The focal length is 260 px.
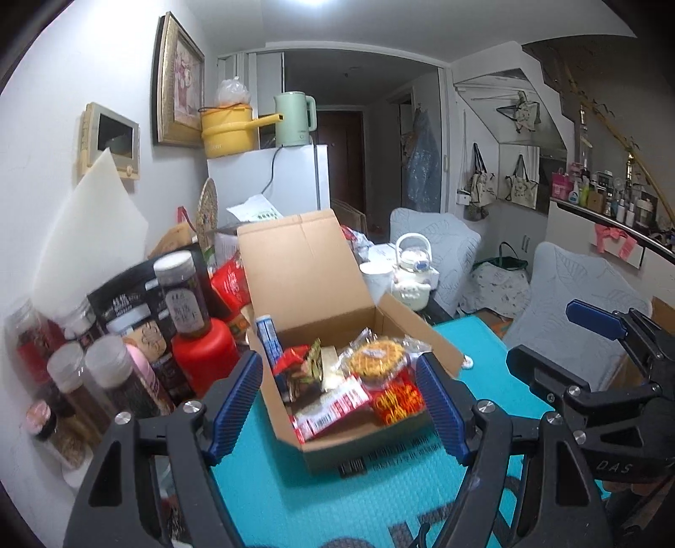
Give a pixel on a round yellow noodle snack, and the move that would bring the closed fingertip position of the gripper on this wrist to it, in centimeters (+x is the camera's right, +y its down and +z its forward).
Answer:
[376, 358], offset (6.2, 7.9, 25.5)

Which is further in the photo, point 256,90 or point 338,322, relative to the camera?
point 256,90

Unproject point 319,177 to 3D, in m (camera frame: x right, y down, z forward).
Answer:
(-0.069, -0.450, 1.015)

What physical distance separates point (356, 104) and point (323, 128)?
0.62 m

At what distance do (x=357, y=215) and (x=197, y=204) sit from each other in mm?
721

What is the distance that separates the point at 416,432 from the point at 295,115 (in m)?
1.10

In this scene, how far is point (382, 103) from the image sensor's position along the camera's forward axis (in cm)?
282.4

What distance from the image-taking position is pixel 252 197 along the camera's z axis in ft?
2.63

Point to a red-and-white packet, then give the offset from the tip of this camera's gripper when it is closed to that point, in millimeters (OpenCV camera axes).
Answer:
[333,405], offset (-3, 144, 227)

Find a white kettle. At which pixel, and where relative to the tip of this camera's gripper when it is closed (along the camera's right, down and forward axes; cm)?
[411,274], offset (18.3, -6.1, 47.6)

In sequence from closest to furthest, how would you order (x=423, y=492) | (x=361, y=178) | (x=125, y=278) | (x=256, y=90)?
(x=423, y=492) < (x=125, y=278) < (x=256, y=90) < (x=361, y=178)

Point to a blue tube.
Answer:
(270, 342)

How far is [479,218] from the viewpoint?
1.93 meters

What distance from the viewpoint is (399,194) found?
3.03 m

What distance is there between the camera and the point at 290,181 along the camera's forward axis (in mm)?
990

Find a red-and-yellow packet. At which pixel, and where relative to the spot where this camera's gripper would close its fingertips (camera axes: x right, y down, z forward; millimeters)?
(397, 401), offset (88, 132, 209)

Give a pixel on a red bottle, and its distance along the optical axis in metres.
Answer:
[205, 354], 0.318 metres

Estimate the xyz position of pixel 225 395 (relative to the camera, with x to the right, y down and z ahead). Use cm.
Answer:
(-4.2, 4.2, 8.6)

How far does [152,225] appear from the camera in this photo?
581 mm

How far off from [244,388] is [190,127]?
3.304 feet

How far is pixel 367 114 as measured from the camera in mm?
3226

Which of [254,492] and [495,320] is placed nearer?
[254,492]

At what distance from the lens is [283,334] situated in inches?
17.56
